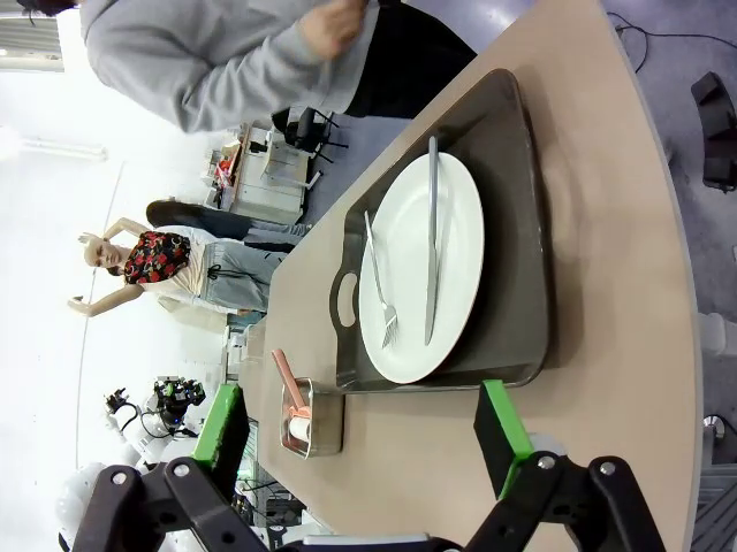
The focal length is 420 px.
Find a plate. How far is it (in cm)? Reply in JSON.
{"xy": [456, 230], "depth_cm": 39.9}
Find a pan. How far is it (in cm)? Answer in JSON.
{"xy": [312, 423], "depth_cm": 58.0}
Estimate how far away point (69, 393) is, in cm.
414.2
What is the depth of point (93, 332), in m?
4.363
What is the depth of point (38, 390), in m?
3.897
